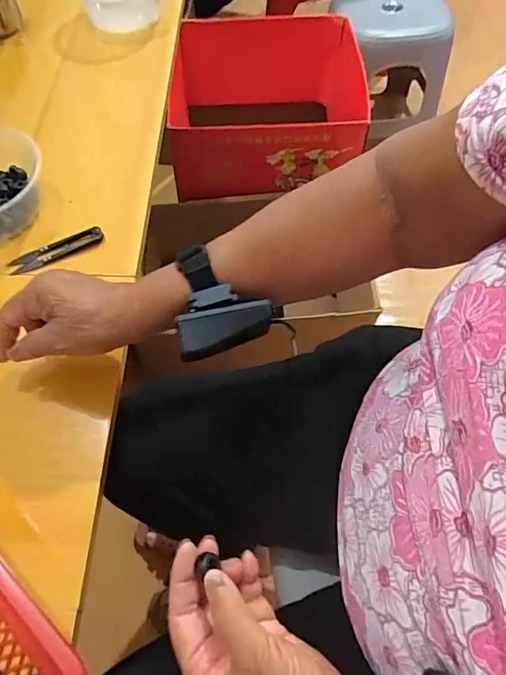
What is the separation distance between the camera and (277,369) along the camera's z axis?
1.513 feet

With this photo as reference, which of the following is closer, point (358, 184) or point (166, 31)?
point (358, 184)

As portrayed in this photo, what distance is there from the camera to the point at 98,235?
0.492 metres

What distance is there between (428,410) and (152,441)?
25.6cm

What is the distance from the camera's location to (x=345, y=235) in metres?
0.345

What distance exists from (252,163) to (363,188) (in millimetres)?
591

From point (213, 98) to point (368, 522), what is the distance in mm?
1049

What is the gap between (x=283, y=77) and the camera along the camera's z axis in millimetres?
1066

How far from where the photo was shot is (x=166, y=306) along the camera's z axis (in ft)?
1.147

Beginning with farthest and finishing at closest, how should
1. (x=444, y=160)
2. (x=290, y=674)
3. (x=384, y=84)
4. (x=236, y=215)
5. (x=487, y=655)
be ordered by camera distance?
(x=384, y=84), (x=236, y=215), (x=444, y=160), (x=290, y=674), (x=487, y=655)

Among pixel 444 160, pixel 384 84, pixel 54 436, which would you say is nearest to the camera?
pixel 444 160

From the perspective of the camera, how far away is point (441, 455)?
0.260m

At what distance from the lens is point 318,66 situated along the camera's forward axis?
3.436 feet

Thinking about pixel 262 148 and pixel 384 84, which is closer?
pixel 262 148

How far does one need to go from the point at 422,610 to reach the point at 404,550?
3.2 centimetres

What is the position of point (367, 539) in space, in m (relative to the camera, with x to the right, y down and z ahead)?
(0.075, 0.135, 0.319)

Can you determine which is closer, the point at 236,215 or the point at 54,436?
the point at 54,436

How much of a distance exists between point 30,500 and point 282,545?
232 millimetres

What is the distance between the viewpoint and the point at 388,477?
312 millimetres

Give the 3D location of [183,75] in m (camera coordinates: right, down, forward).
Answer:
(-0.155, -0.569, 1.020)

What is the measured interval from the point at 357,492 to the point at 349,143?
2.276 feet

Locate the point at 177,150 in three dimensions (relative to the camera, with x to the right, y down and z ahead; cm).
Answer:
(-13.9, -33.8, 84.4)

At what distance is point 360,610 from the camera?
0.318m
